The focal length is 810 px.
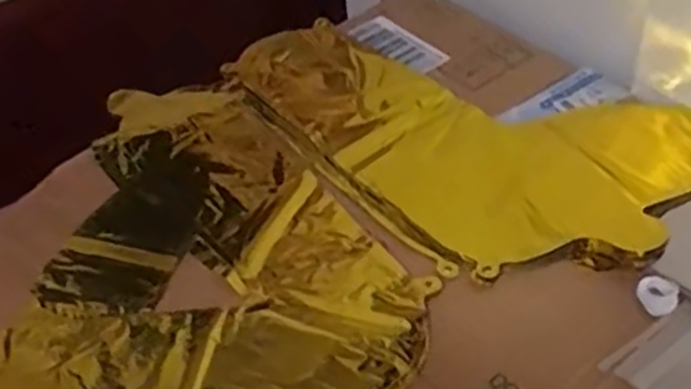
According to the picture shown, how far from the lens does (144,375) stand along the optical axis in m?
0.532

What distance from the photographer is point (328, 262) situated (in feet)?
1.910

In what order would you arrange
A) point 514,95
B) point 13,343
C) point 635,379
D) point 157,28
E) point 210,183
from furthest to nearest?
1. point 157,28
2. point 514,95
3. point 210,183
4. point 13,343
5. point 635,379

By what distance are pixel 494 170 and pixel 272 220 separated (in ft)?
0.571

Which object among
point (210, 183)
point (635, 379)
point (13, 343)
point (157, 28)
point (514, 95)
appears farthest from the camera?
point (157, 28)

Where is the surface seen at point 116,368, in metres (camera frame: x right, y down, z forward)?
(-0.154, 0.117, 0.540)

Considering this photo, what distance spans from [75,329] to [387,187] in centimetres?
25.3

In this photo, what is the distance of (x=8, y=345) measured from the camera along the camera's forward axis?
558 millimetres

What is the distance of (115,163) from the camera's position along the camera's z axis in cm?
68.8

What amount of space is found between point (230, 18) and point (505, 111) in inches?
23.92

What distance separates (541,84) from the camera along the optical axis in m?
0.722

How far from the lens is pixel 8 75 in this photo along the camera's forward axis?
1055 mm

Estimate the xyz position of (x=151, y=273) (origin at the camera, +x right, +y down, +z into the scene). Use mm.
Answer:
(-140, 57, 583)

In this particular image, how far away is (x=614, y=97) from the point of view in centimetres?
69.4

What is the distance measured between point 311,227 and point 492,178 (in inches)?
5.57

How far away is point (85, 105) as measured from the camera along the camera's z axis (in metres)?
1.183

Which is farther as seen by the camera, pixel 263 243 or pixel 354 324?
pixel 263 243

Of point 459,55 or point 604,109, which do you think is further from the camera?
point 459,55

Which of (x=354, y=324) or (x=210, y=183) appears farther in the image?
(x=210, y=183)

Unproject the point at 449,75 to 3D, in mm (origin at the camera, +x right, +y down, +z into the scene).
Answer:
(94, -107, 735)

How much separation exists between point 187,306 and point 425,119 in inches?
10.10

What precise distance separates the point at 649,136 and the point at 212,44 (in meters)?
0.709

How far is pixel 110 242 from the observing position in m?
0.612
